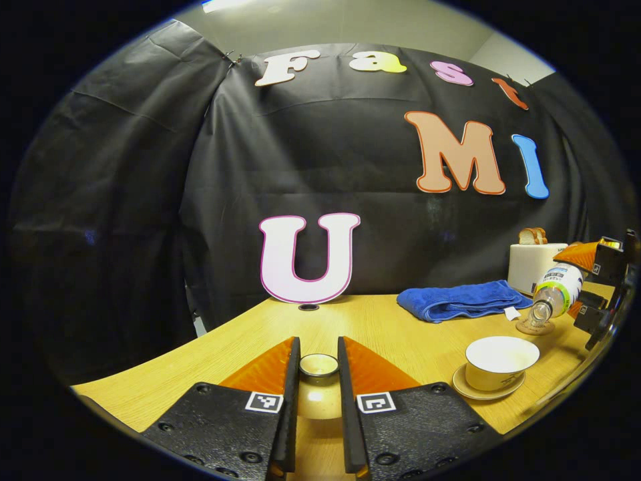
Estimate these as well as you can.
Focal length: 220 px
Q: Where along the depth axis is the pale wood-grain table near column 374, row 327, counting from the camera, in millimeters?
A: Its depth is about 379mm.
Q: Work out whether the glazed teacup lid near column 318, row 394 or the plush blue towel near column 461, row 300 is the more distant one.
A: Looks like the plush blue towel.
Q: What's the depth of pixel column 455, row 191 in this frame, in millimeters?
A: Estimated at 563mm.
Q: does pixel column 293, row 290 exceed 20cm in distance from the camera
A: yes
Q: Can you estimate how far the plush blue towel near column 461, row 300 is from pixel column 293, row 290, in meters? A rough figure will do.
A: ~0.46m
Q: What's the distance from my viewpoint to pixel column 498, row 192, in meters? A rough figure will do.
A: Estimated at 0.52m.
